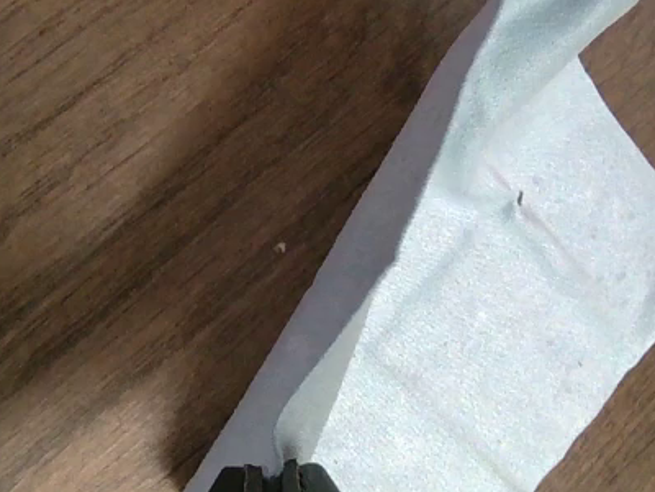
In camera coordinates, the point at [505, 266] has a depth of 6 in.
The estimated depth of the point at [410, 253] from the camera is 5 in.
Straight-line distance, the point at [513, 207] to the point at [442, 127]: 1 in.
